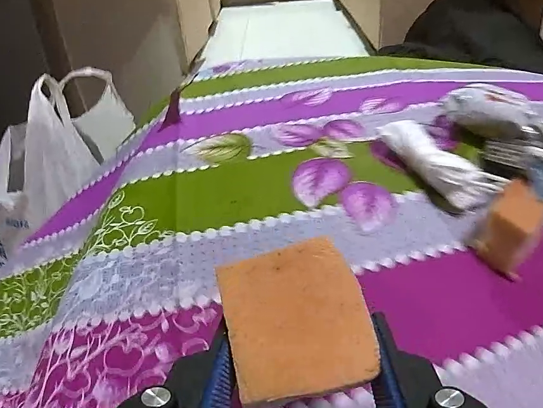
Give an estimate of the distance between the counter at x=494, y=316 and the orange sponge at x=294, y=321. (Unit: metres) 0.126 meters
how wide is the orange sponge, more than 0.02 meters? yes
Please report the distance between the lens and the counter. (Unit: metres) 0.177 meters
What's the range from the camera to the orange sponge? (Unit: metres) 0.103 meters
